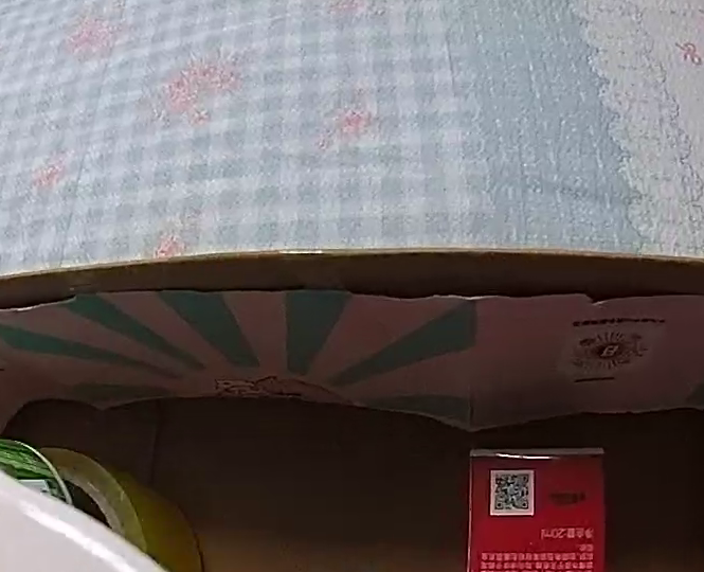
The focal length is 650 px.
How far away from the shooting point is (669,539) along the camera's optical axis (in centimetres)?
18.1

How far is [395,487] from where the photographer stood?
19.6 centimetres

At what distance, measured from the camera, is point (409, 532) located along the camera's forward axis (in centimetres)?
19.0

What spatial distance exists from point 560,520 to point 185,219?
179 millimetres

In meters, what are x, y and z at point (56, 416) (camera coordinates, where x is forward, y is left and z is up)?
(0.224, 0.110, -0.047)

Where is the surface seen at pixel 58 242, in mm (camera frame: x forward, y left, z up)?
(265, 126, 22)

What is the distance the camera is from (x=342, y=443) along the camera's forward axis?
0.663 ft

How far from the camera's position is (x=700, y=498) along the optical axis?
0.185m

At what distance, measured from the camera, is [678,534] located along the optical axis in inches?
7.15

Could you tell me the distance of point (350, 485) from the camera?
197 mm

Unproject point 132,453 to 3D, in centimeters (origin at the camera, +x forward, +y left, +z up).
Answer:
(21.3, 7.6, -5.8)

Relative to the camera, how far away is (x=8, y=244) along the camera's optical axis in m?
0.269

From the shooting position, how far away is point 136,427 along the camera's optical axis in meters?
0.216
